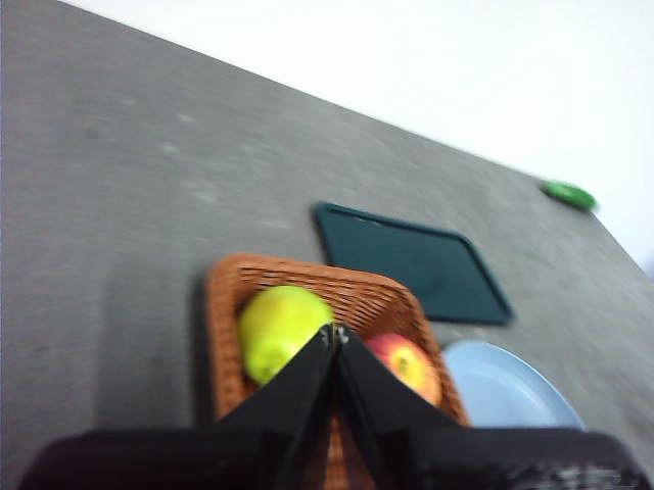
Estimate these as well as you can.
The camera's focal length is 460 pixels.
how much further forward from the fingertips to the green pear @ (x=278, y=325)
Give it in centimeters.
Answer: 15.9
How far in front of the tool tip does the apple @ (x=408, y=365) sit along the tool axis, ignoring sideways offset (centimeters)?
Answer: 17.1
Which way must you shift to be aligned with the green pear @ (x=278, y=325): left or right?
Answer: left
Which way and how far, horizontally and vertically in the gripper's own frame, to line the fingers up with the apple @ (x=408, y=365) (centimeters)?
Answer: 5.3 right and 12.9 down
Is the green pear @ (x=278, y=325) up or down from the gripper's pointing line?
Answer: down
